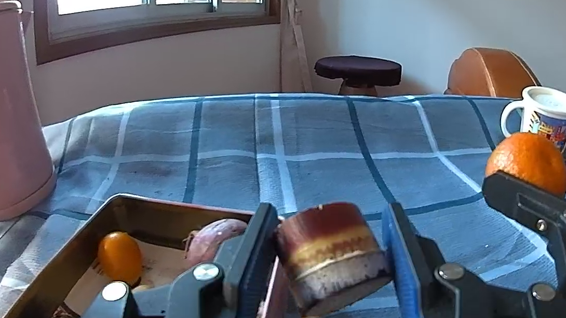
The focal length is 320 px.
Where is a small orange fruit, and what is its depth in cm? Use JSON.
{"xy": [526, 156], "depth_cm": 12.7}
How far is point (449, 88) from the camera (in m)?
2.08
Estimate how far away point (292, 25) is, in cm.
230.6
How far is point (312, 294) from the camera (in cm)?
8.5
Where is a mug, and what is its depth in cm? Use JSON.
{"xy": [550, 111], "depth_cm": 35.3}
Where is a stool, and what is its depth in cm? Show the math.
Pixel: (362, 74)
Opposite edges: (316, 73), (400, 77)
Span in the image = √((400 - 316)² + (77 - 73)²) = 84 px
True span ≈ 56.1 cm
Distance from the camera = focal length · true span / span in the image = 320 · 56.1 / 84 = 213.7 cm
